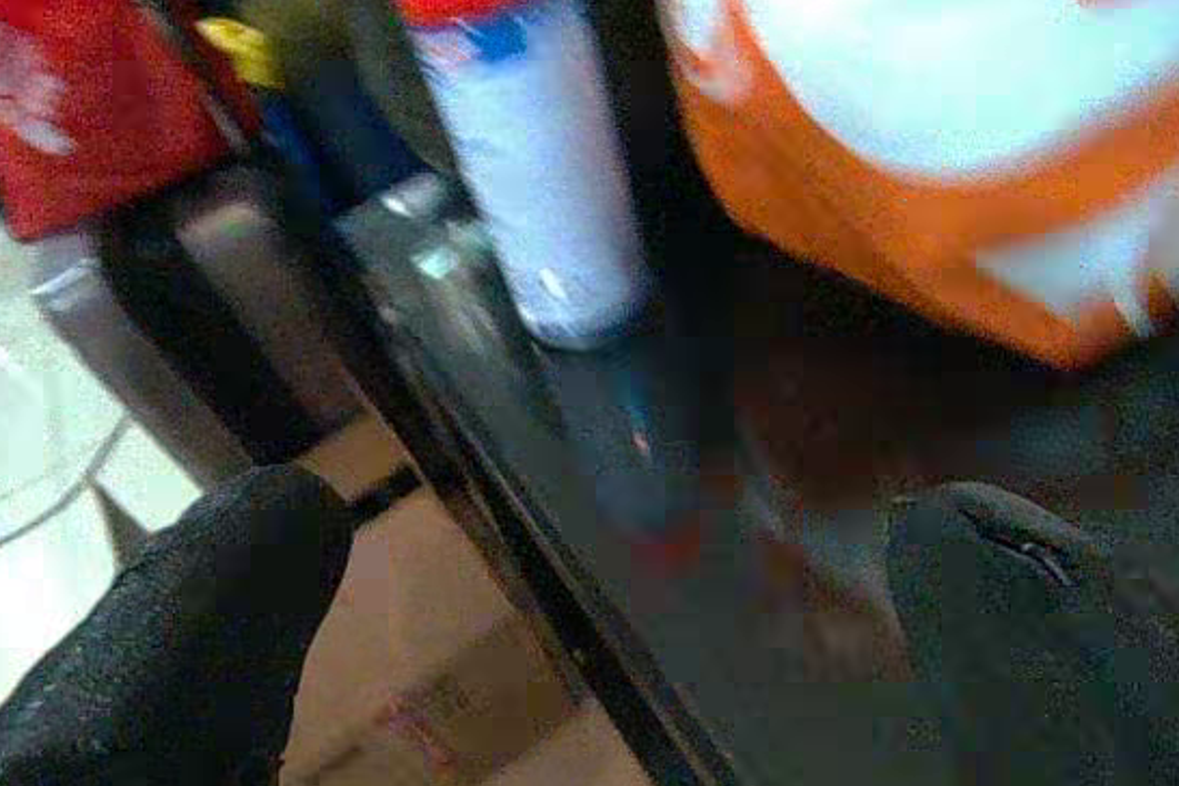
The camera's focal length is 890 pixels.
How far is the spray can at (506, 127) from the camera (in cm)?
35.8
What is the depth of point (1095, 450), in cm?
29.4
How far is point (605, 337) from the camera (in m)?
0.41
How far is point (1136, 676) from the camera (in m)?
0.06
